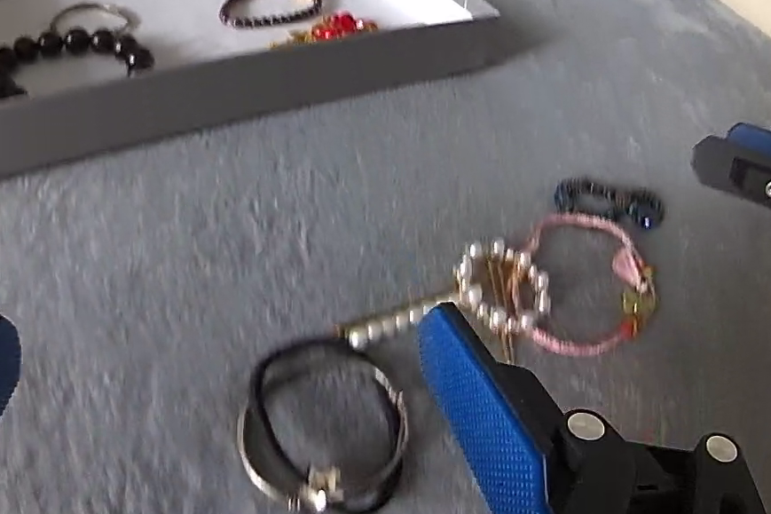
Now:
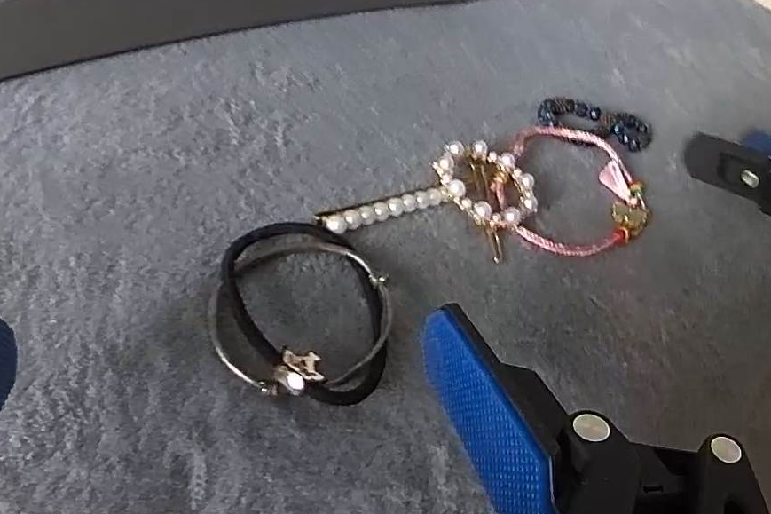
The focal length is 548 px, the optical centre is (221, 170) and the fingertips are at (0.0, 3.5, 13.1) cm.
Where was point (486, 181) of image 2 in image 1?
[503, 282]
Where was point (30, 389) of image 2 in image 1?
[72, 504]
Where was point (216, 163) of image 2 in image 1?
[241, 273]
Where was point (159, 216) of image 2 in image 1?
[187, 331]
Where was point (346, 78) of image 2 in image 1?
[367, 171]
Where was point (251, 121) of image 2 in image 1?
[274, 224]
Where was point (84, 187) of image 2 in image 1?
[113, 298]
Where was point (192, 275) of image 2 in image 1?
[221, 394]
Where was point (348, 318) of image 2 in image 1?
[367, 432]
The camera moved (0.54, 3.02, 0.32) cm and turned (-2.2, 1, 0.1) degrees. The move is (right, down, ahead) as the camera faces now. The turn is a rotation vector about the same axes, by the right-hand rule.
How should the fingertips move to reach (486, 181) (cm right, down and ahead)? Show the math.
Match in image 1: (503, 282)
Lens distortion: too large to triangulate
Depth ≈ 18.1 cm
Right of the camera ≈ 9.5 cm
Down from the camera ≈ 0.4 cm
Offset = (right, down, depth) - fingertips = (9.5, 0.4, 18.1) - (0.0, 3.5, 13.1) = (9.5, -3.1, 5.0) cm
Between the fingers? no
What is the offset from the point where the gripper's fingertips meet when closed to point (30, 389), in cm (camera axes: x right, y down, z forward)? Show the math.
Match in image 1: (72, 504)
Lens distortion: too large to triangulate
Depth ≈ 12.2 cm
Right of the camera ≈ -4.7 cm
Down from the camera ≈ 5.4 cm
Offset = (right, down, depth) - fingertips = (-4.7, 5.4, 12.2) - (0.0, 3.5, 13.1) = (-4.7, 1.9, -0.9) cm
Between the fingers? maybe
